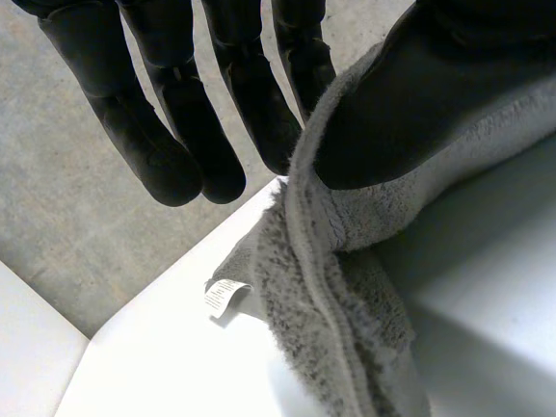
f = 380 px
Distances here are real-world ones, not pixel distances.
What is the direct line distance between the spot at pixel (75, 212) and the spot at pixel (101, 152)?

approx 10.9 centimeters

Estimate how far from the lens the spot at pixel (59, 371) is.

Around 54.8 centimeters.

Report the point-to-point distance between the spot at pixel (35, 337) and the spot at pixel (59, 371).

Approximately 6.2 centimeters.

